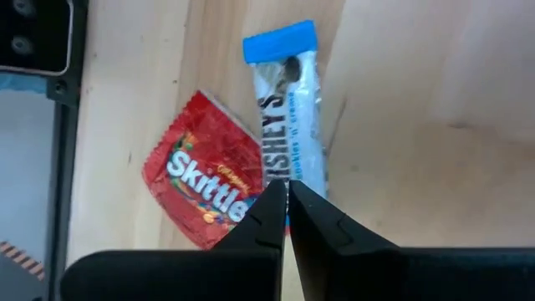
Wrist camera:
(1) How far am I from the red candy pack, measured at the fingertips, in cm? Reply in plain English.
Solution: Around 5.3 centimetres, I'd say.
